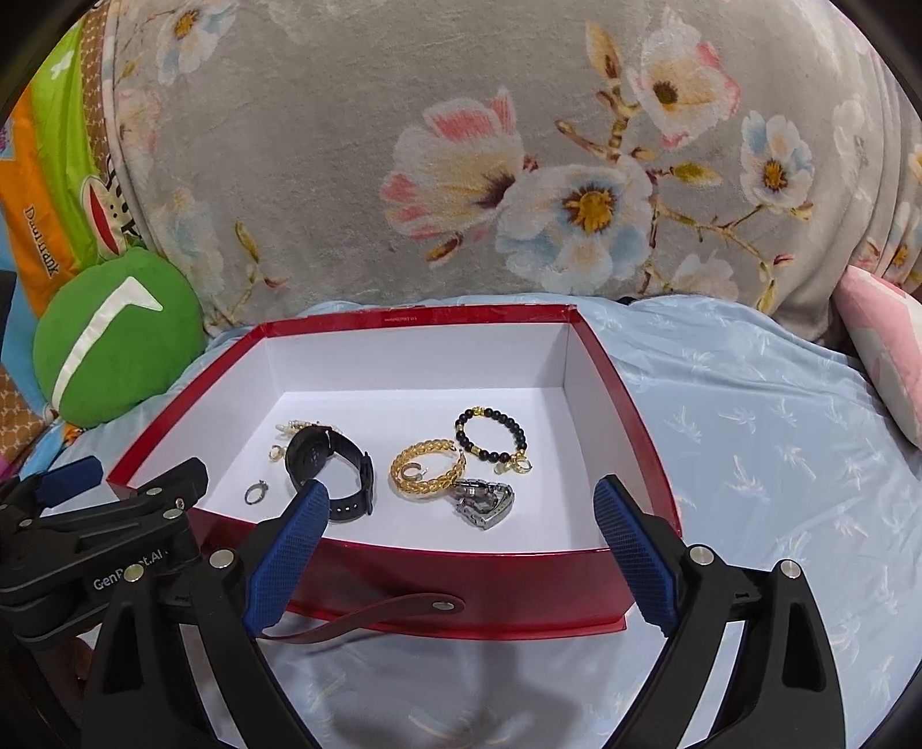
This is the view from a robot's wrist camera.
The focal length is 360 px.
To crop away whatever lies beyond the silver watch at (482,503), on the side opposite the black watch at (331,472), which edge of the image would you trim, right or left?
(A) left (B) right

(B) right

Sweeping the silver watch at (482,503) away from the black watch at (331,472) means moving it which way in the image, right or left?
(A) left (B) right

(B) right

